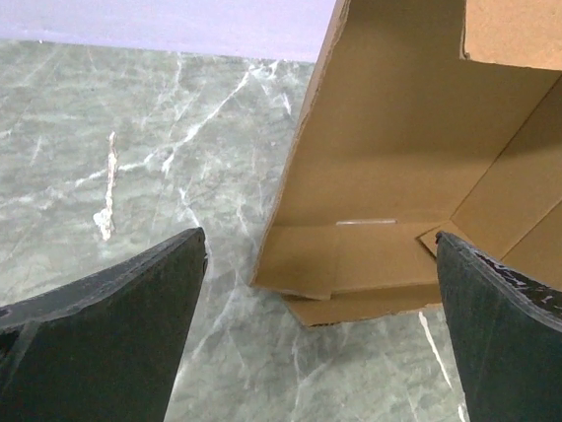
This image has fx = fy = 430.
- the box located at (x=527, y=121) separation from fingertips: 23.4 centimetres.
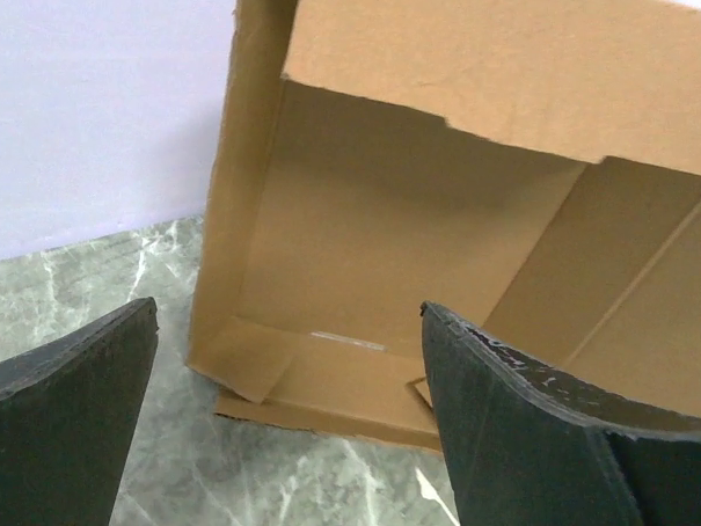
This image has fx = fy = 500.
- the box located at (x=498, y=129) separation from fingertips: 9.9 centimetres.
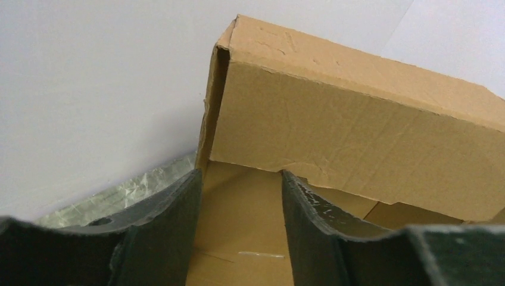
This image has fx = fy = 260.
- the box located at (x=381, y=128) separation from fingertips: 7.9 centimetres.
